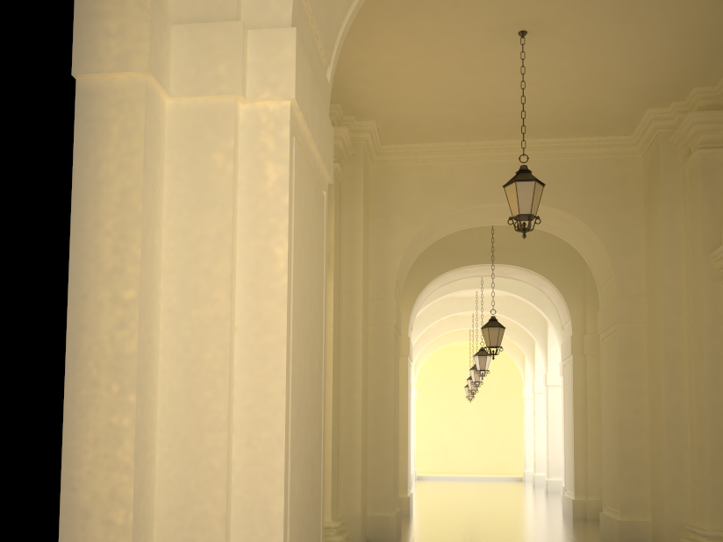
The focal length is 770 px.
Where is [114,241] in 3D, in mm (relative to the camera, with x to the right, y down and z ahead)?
(-1305, -151, 4111)

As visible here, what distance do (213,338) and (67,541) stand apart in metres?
1.31

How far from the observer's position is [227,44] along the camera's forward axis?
4576 mm

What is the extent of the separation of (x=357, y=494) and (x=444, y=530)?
324 centimetres

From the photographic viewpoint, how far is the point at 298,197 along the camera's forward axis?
4777 mm

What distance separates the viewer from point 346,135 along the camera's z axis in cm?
1172

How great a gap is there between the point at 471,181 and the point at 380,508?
5.64 m

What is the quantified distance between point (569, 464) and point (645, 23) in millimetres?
10360

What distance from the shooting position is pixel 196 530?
4.02 m

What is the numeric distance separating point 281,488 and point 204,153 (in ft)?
6.38

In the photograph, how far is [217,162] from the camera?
4.47 m

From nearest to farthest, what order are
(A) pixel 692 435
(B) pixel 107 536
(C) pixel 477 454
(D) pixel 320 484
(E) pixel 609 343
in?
(B) pixel 107 536 < (D) pixel 320 484 < (A) pixel 692 435 < (E) pixel 609 343 < (C) pixel 477 454

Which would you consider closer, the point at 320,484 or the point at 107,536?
the point at 107,536

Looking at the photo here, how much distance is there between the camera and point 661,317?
37.8 feet

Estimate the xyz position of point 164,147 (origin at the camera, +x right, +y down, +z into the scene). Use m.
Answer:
(-1.12, -0.69, 4.51)

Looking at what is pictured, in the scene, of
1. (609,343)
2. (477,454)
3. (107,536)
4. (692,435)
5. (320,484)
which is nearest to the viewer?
(107,536)

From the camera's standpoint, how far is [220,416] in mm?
4144

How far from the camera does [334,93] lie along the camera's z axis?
37.6 feet

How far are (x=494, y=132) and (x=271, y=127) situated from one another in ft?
28.7

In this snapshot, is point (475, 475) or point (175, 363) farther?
point (475, 475)

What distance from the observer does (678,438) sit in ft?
36.1

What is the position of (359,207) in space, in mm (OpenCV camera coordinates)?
(-37, -977, 12313)
